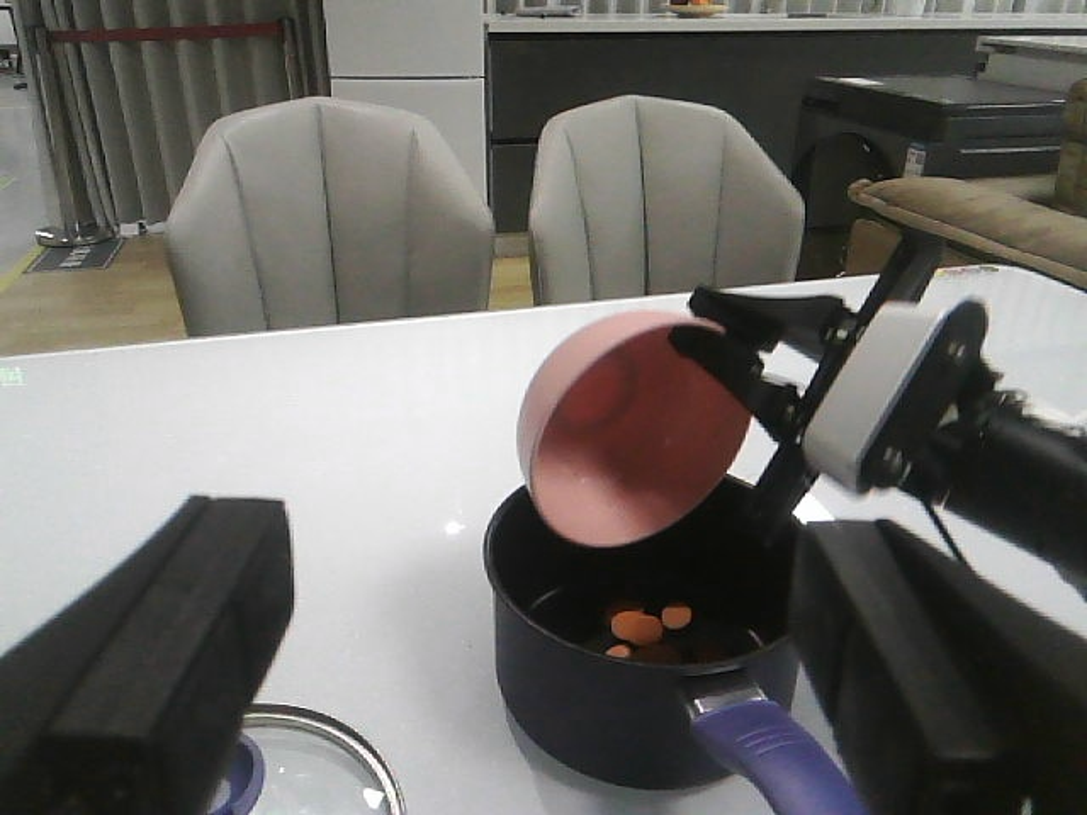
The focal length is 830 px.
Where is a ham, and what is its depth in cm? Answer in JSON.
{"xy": [644, 622], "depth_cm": 47.3}
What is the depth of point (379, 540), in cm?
56.6
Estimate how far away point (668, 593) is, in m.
0.51
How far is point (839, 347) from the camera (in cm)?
34.8
